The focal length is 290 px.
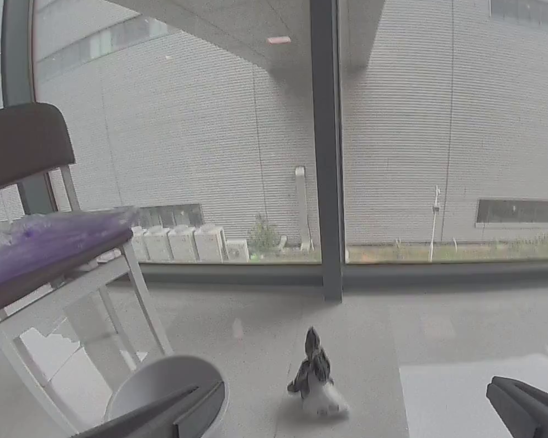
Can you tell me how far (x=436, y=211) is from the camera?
893 millimetres

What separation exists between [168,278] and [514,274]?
1.402 metres

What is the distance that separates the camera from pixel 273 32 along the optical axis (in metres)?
0.869

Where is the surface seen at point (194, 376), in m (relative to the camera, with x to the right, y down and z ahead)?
(-0.167, 0.299, 0.523)

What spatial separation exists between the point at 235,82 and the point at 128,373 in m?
0.972

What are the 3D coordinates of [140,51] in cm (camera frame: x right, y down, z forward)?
(-53.5, -62.9, 101.4)

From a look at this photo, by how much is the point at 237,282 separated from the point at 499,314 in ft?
3.165

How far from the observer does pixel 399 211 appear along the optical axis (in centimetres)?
93.5

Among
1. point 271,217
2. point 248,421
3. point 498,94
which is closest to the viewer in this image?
point 248,421

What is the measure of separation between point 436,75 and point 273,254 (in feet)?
2.835

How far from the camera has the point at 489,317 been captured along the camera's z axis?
709 millimetres

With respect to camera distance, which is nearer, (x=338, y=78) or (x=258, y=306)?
(x=338, y=78)

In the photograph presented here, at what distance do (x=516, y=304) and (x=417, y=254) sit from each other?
1.336ft

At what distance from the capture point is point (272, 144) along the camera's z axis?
3.262ft

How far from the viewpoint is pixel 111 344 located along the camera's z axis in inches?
35.63

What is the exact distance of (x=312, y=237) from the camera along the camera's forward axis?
1.062m

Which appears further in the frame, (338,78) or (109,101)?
(109,101)

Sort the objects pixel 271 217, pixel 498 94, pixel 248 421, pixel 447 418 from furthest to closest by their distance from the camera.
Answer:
pixel 271 217
pixel 498 94
pixel 248 421
pixel 447 418

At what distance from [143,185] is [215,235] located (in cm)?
37.0

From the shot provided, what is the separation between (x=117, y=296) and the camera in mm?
1180

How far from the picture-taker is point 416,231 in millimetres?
937

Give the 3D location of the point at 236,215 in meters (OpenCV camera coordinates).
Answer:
(-0.146, -0.013, 1.123)

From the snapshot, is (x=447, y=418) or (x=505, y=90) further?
(x=505, y=90)
